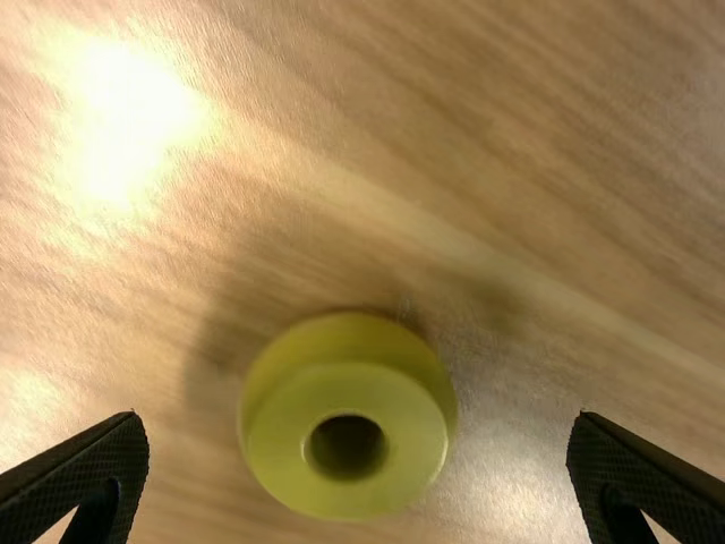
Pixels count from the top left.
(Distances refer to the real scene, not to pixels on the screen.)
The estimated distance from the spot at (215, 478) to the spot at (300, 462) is 1.6 inches.
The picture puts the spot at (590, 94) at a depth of 3.5 inches.
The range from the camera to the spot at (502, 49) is 3.4 inches.
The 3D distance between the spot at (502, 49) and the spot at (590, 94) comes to 0.8 inches.
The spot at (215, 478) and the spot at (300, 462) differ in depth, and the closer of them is the spot at (300, 462).
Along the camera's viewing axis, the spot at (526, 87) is 3.5 inches out.
